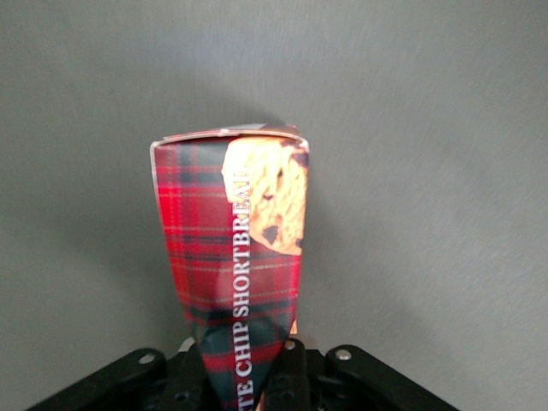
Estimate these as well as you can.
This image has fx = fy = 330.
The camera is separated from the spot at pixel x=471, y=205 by 17 centimeters.
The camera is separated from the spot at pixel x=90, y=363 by 20 centimeters.
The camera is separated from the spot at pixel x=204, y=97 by 16 centimeters.
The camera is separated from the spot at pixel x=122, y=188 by 17 centimeters.
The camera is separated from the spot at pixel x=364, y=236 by 17 centimeters.
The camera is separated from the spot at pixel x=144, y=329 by 19 centimeters.
